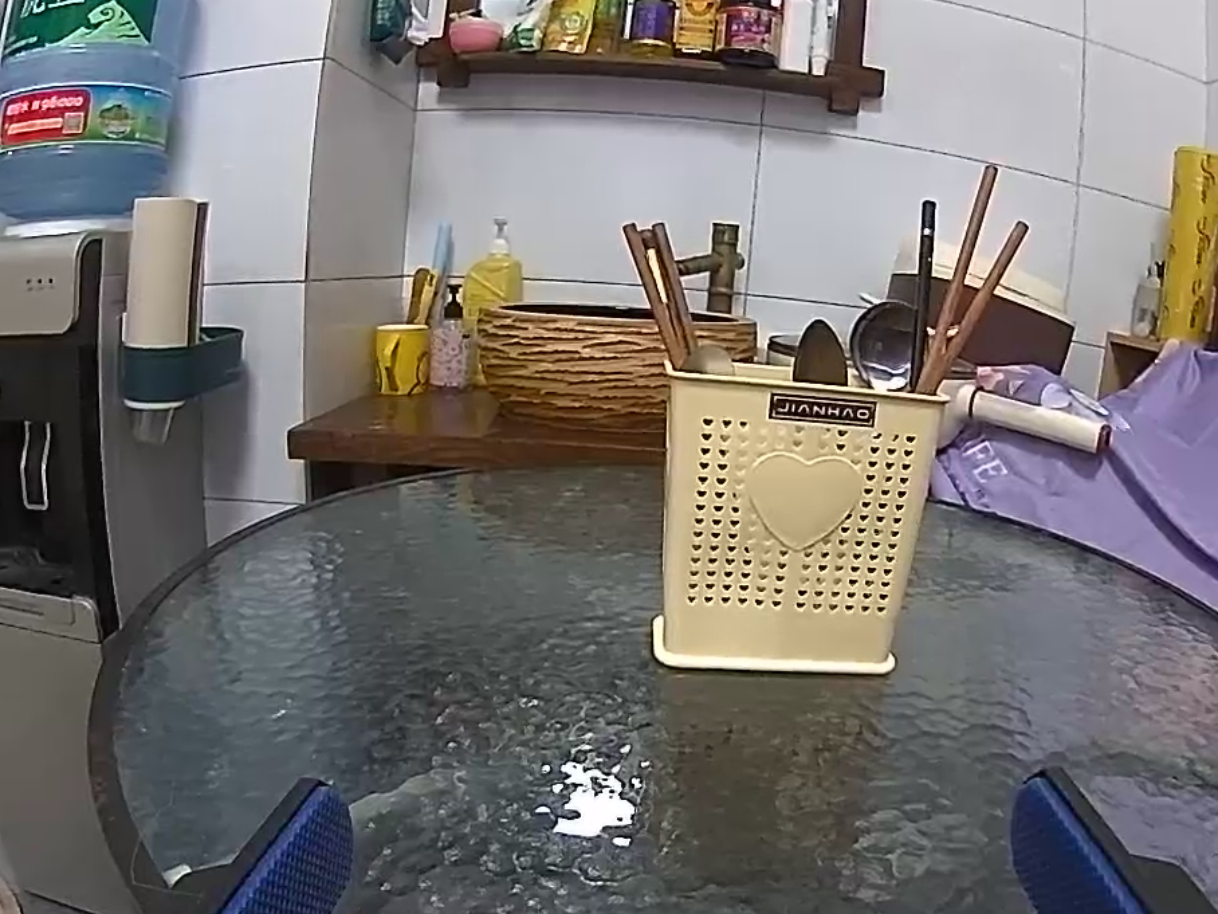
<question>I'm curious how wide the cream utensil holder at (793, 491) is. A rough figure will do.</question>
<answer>131 millimeters</answer>
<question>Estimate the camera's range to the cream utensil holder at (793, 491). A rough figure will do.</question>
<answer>405 millimeters</answer>
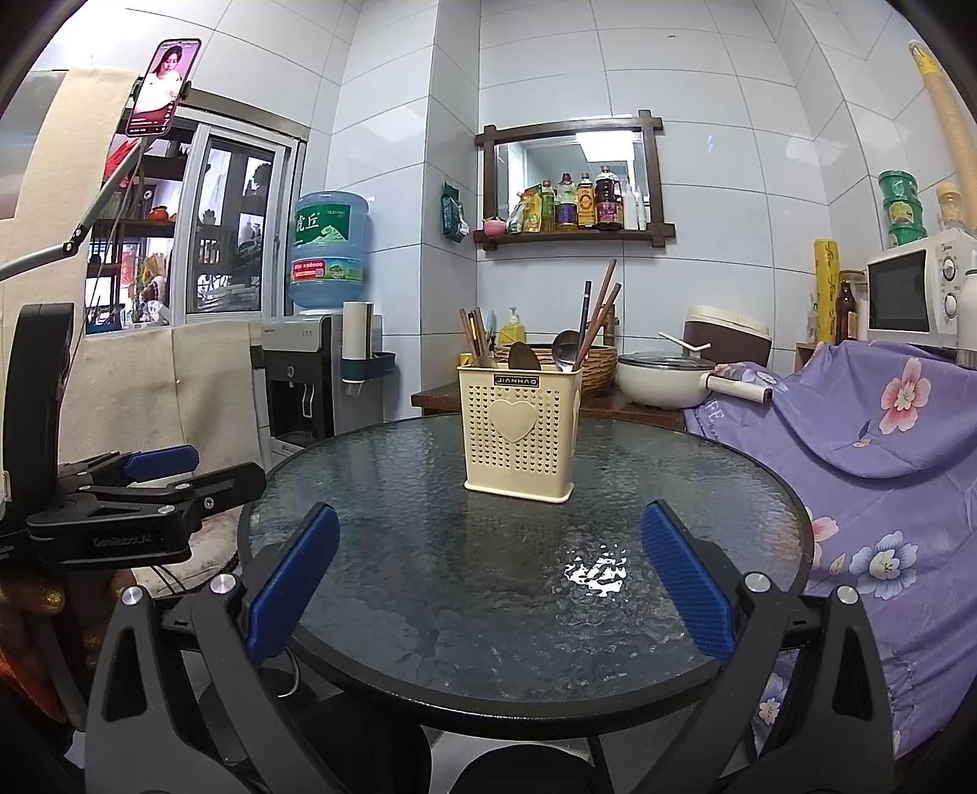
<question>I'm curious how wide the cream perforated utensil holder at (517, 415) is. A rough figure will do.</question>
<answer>134 millimeters</answer>
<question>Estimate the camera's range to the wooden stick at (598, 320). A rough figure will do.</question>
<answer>425 millimeters</answer>
